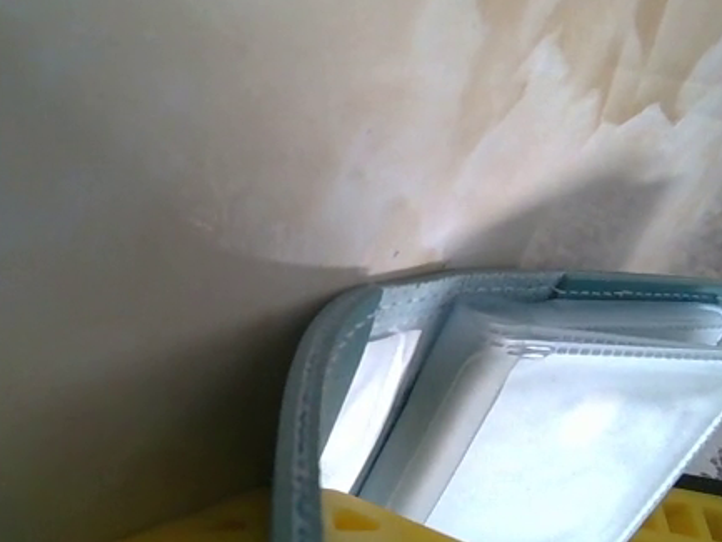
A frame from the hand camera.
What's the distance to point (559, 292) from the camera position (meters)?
It's roughly 0.110 m from the lens.
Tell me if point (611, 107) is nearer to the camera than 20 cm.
yep
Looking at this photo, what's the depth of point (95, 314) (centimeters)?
Approximately 5.0 cm.
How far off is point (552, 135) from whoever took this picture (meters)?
0.093 m from the camera.
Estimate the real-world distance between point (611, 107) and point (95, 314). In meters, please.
Around 0.082 m.
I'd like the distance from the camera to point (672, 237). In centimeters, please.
About 17.8 cm from the camera.
